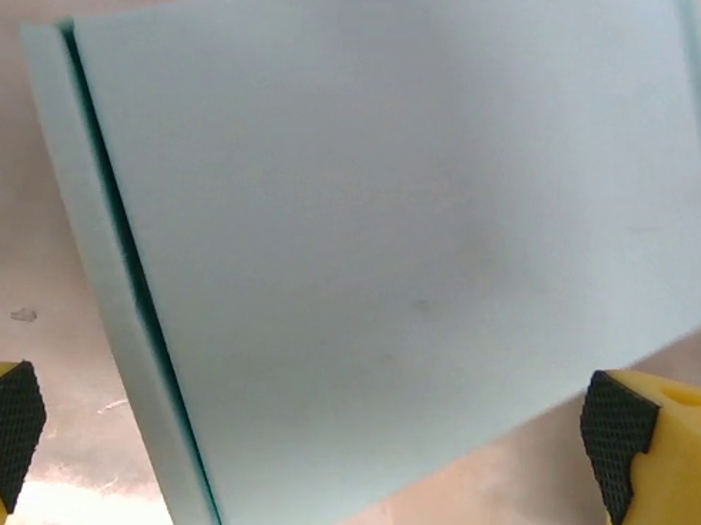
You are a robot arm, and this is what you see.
How far does the TCP still need to travel forward to reach the level of the paper box at x=401, y=214? Answer: The paper box at x=401, y=214: 1.1 inches.
For a straight-on approach to the paper box at x=401, y=214, what lateral and vertical repositioning does the gripper need first? Answer: Approximately 0.7 inches to the right and 0.8 inches up.
